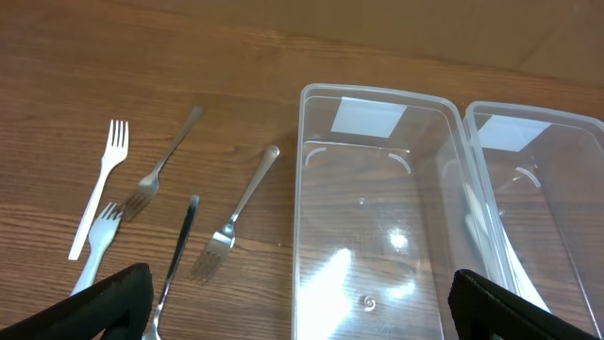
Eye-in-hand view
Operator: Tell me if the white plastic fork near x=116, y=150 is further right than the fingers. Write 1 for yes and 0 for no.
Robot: 0
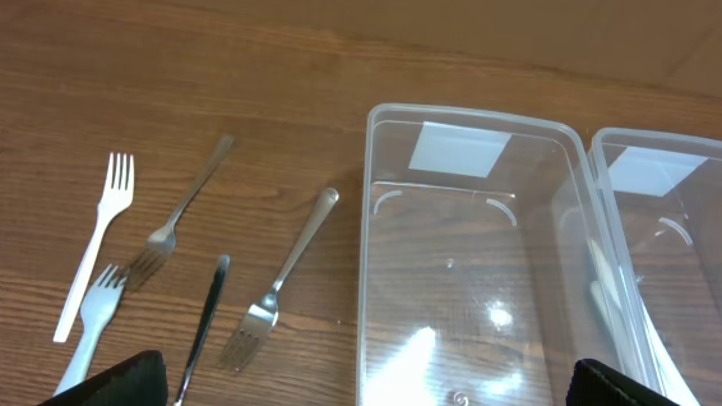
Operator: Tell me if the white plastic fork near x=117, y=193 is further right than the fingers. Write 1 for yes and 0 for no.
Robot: 0
